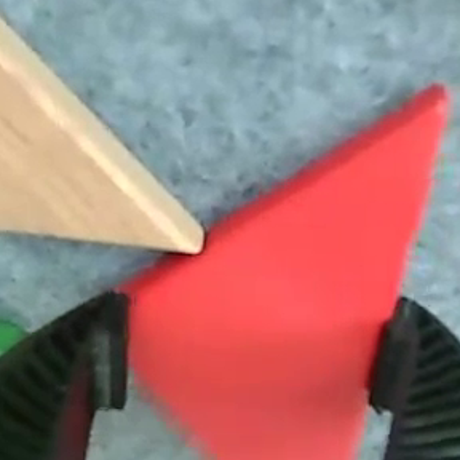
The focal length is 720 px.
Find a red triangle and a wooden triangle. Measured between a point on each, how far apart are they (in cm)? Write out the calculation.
Red triangle: pixel (257, 329), depth: about 11.1 cm
Wooden triangle: pixel (51, 171), depth: about 10.2 cm
Gap across the image: about 3.9 cm
Depth gap = 11.1 - 10.2 = 0.9 cm
Total distance = sqrt(gap across the image^2 + depth gap^2) = sqrt(3.9^2 + 0.9^2) = 4.0 cm
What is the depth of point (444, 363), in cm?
10.1
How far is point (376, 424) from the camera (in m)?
0.134
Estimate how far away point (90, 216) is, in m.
0.106
